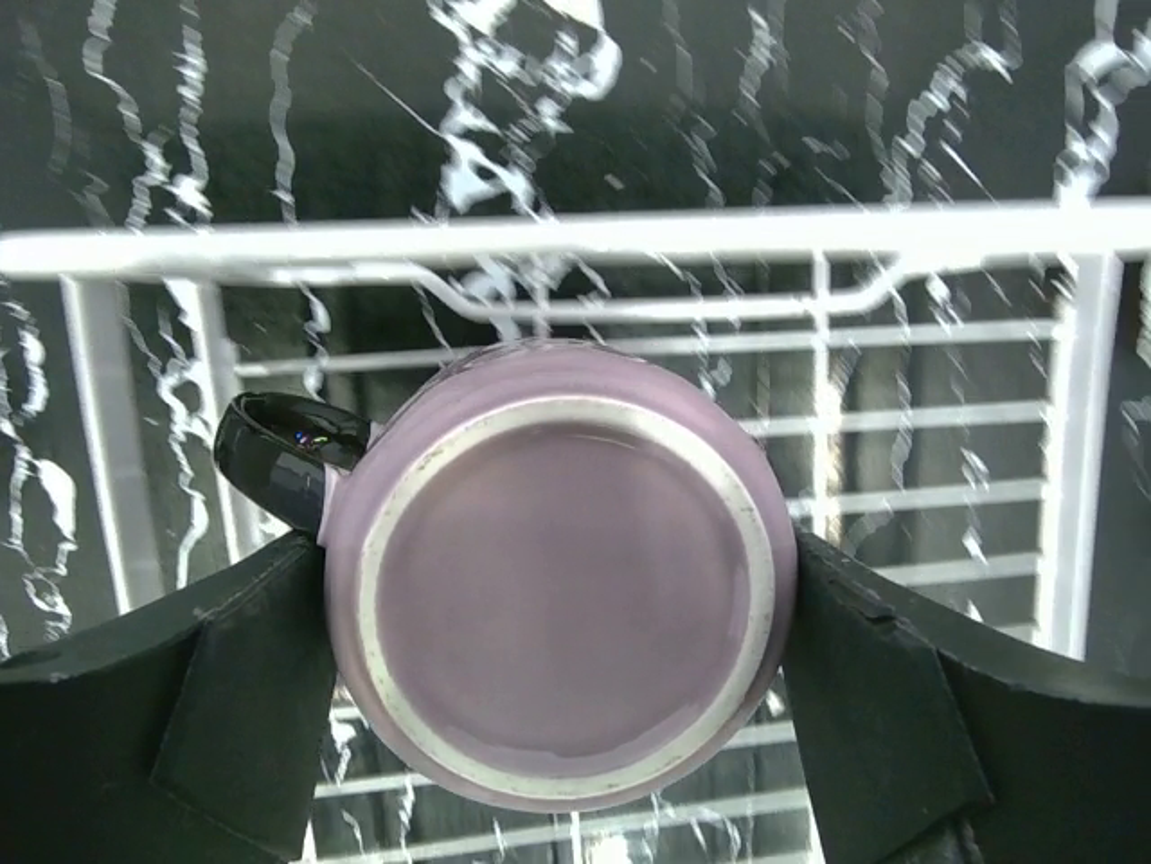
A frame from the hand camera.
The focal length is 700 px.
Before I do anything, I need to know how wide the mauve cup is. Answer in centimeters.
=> 7.7
